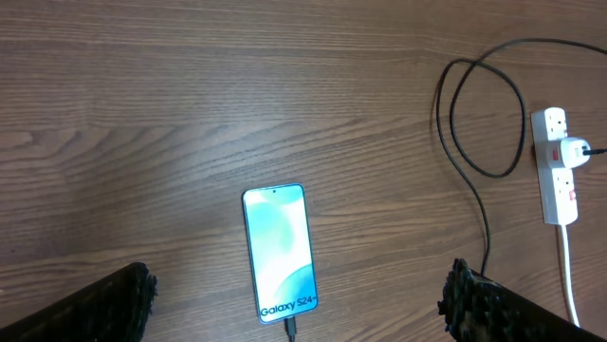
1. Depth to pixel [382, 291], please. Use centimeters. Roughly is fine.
Around 43 centimeters.
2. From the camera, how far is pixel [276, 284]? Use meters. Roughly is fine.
Around 0.37 meters.
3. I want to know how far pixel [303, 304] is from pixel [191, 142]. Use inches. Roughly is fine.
Around 9 inches.
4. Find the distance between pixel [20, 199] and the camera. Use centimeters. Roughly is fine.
Around 29 centimeters.
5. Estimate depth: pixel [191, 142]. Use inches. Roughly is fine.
Around 14 inches.
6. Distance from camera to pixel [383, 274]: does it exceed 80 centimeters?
No.
